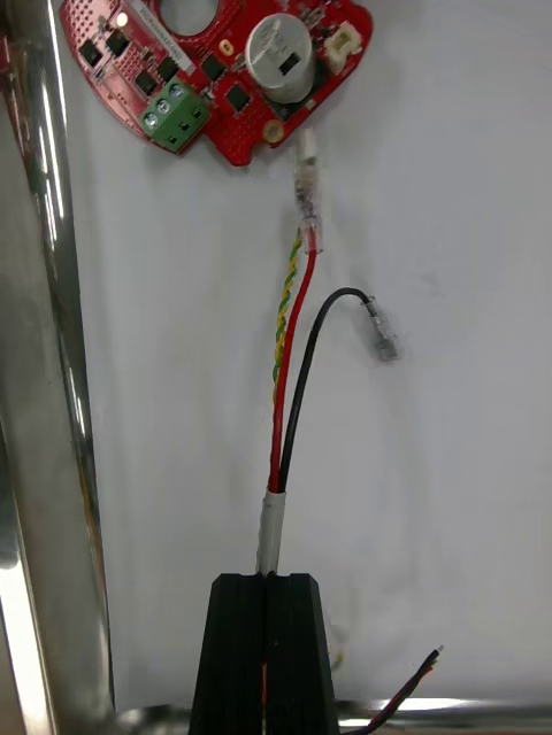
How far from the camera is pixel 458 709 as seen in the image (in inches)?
6.68

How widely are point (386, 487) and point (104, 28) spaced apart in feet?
0.546

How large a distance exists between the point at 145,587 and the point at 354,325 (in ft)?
0.395

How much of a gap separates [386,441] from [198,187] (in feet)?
0.333

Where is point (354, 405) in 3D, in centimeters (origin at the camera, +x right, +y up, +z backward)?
(2.9, -1.3, -15.0)

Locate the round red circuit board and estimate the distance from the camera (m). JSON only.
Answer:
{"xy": [220, 69], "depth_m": 0.125}

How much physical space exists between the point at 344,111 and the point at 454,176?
3.8 cm

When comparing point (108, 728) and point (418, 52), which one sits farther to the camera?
point (108, 728)

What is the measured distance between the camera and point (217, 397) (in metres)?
0.151

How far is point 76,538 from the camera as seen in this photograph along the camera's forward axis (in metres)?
0.154

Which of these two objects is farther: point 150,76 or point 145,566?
point 145,566

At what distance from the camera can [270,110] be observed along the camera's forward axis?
0.414 feet

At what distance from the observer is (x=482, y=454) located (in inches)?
5.99

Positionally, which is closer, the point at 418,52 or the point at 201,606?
the point at 418,52

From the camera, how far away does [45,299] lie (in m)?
0.140

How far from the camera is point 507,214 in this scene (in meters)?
0.137

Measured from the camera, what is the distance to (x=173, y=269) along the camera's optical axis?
5.65 inches

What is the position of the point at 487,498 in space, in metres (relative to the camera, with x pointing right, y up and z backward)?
(0.076, -0.046, -0.155)
